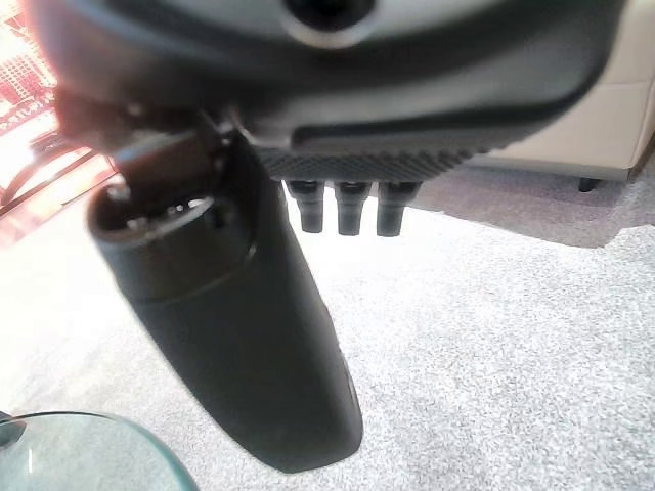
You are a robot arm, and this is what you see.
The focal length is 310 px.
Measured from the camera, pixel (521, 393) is 407 mm away.
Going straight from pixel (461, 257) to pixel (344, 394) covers 579 mm.
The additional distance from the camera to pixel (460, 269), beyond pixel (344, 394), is 498 mm.
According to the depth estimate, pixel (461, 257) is 605 mm from the camera.
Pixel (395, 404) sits 463 mm from the camera.
